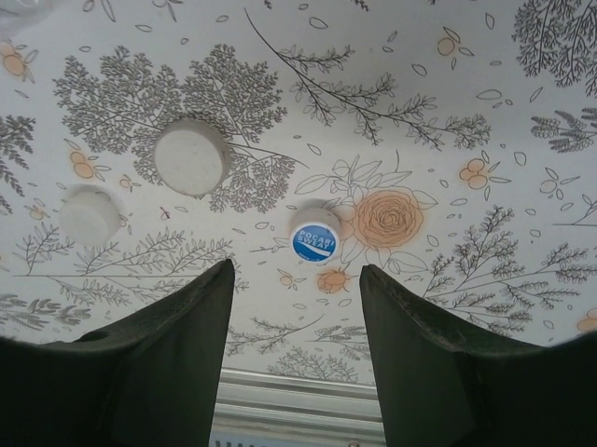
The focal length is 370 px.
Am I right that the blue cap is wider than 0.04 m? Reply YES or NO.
NO
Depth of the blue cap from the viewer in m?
0.206
